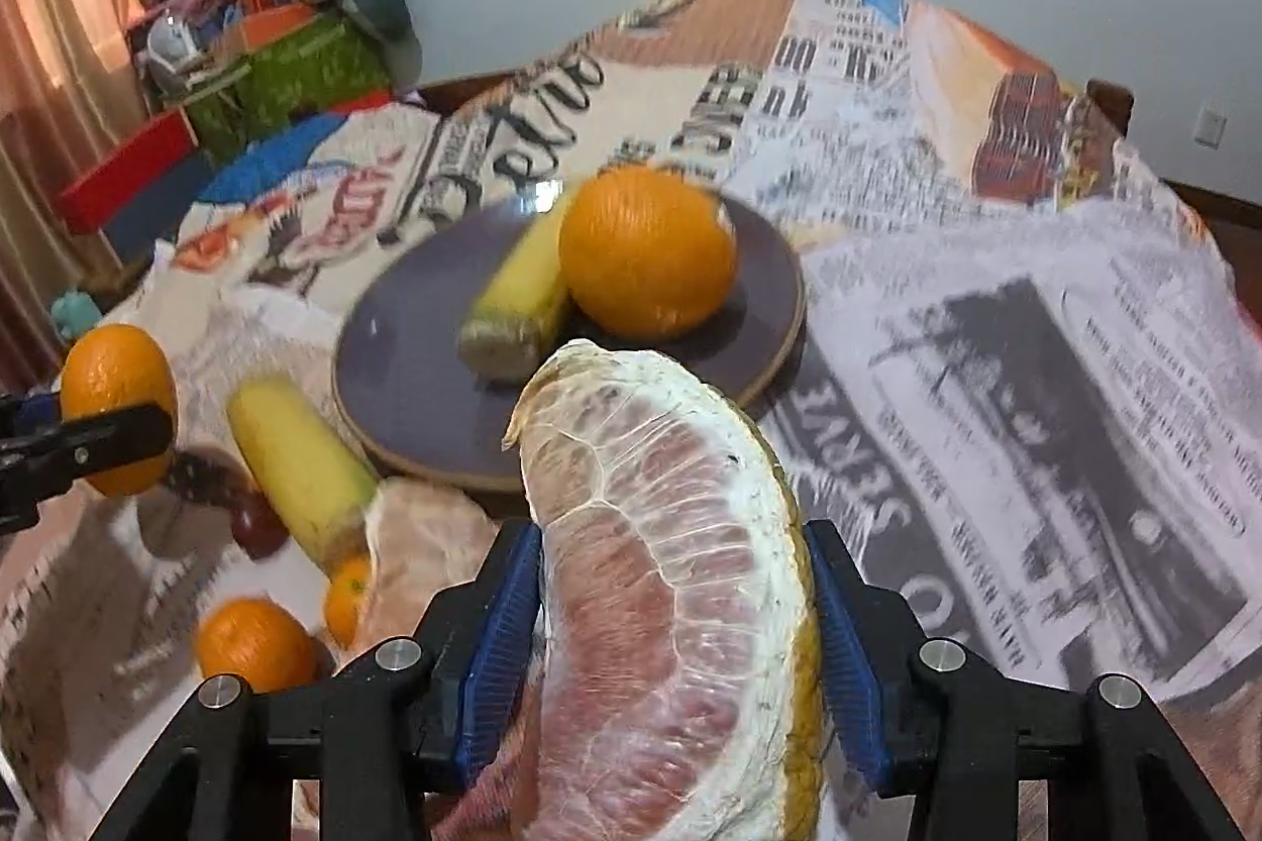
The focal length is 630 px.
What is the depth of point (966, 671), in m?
0.069
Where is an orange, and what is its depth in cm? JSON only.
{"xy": [644, 245], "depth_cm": 20.7}
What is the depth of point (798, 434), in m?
0.202
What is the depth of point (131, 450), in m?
0.149
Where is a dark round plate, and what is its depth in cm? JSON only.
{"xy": [409, 396], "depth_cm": 22.9}
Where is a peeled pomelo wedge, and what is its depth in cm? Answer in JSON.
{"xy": [672, 733], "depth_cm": 8.3}
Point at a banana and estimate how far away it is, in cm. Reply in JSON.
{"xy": [319, 488], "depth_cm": 17.3}
